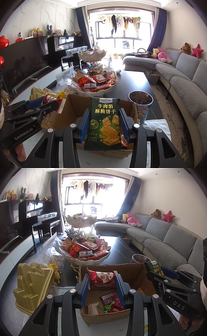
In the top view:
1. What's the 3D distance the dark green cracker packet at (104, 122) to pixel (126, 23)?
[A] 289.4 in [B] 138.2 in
B
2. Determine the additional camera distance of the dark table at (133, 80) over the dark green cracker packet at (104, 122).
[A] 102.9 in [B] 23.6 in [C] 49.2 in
B
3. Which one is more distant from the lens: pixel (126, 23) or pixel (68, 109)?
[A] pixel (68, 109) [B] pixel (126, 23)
B
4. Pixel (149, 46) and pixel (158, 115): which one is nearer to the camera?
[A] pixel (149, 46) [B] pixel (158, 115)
B
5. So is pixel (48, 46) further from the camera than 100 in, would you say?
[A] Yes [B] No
B
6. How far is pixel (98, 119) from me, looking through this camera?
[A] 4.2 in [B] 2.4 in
A
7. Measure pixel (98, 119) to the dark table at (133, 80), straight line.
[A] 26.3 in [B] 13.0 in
A
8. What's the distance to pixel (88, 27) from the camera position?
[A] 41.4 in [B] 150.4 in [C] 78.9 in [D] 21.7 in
C
